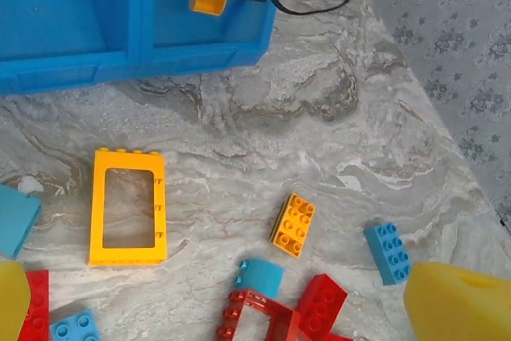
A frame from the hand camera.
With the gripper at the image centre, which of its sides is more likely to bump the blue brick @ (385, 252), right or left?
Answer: right
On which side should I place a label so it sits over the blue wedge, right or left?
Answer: left
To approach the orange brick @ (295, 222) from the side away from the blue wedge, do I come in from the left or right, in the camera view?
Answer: right
